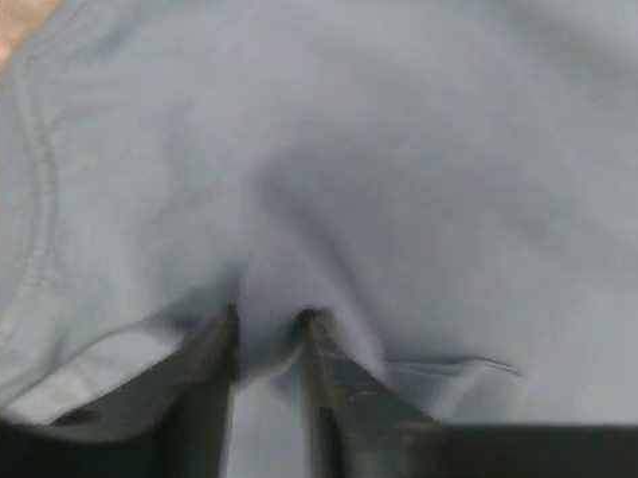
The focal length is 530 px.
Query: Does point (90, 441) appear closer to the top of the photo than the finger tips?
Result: No.
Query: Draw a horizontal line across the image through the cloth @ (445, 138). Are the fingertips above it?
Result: No.
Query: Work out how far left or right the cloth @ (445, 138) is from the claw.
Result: Right 6.6 cm.
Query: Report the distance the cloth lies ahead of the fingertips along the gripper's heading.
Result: Approx. 8.7 cm.
